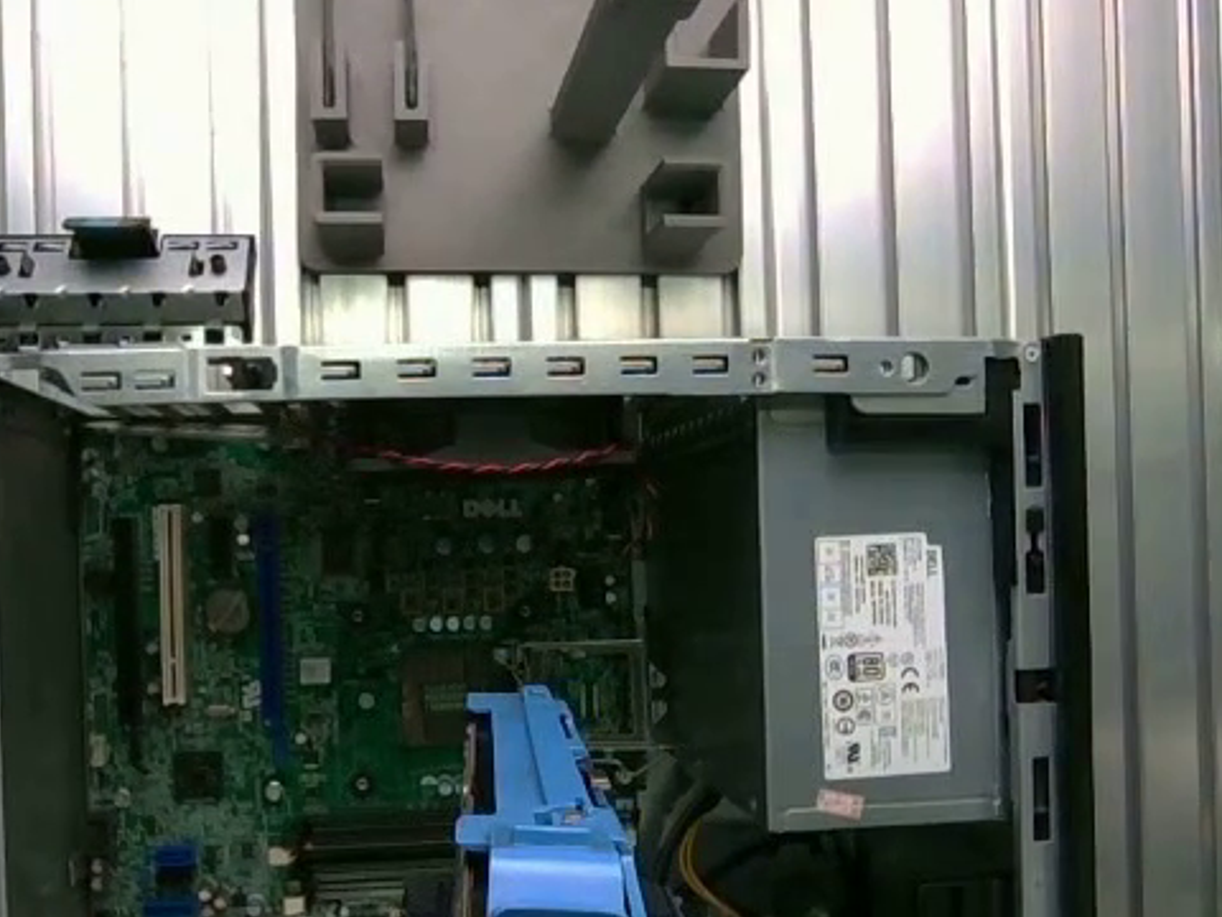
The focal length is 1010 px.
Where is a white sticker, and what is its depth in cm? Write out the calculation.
Location: (882, 584)
Endpoints: (878, 536), (887, 776)
Size in the image = sqrt((887 - 878)**2 + (776 - 536)**2) = 240 px
Actual size ~ 7.7 cm
Distance = focal length * actual size / size in the image = 1010 * 7.7 / 240 = 32.4 cm
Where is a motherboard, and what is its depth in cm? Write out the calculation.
Location: (299, 607)
Endpoints: (84, 707), (649, 695)
Size in the image = sqrt((649 - 84)**2 + (707 - 695)**2) = 565 px
Actual size ~ 24.6 cm
Distance = focal length * actual size / size in the image = 1010 * 24.6 / 565 = 44.0 cm
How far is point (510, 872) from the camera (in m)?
0.124
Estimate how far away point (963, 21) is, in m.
0.494
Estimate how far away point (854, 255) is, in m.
0.488
